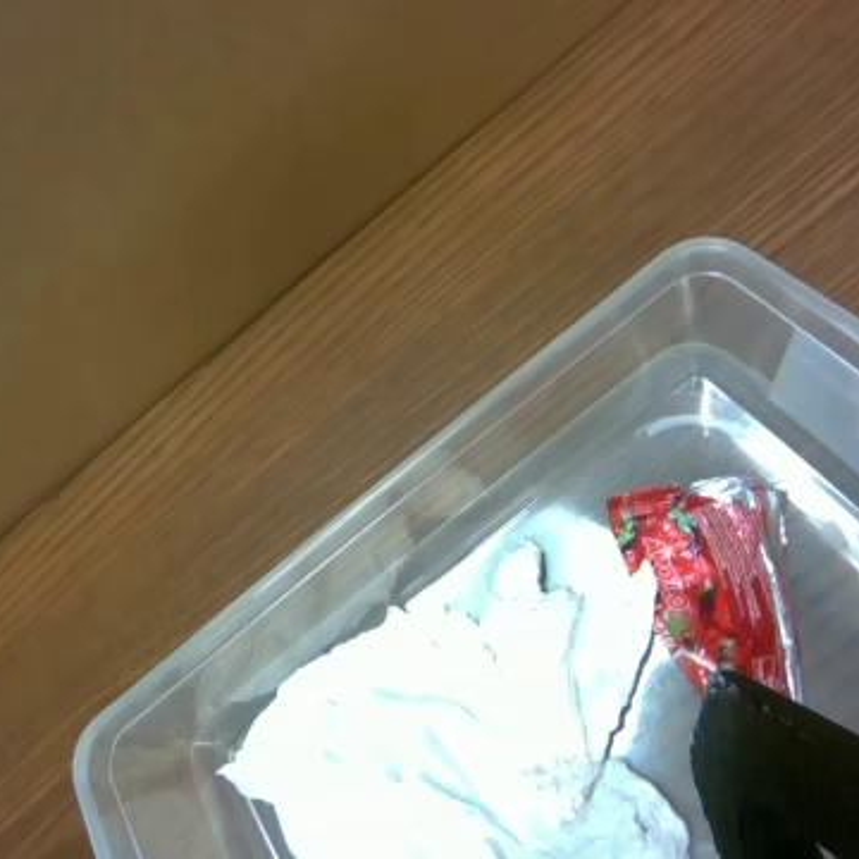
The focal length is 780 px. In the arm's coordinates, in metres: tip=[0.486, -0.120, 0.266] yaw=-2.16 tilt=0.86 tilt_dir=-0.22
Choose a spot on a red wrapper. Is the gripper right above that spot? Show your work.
Red wrapper: pixel (700, 528)
Going straight down, the gripper lands at: (563, 715)
Error right in the picture ~ 0.060 m
Error up in the picture ~ 0.071 m
Picture right, in the arm's axes = (cos(yaw), sin(yaw)) = (cos(-2.16), sin(-2.16)) = (-0.556, -0.831)
Picture up, in the arm's axes = (-sin(yaw), cos(yaw)) = (0.831, -0.556)
Move = error right * picture right + error up * picture up = 0.060 * (-0.556, -0.831) + 0.071 * (0.831, -0.556) = (0.026, -0.089) m
Goal = tip + move = (0.486, -0.120) + (0.026, -0.089) = (0.512, -0.209) m
Distance to move = sqrt(0.026**2 + (-0.089)**2) = 0.093 m
Lined up (within 0.02 m)? 0.093 >= 0.02, so no
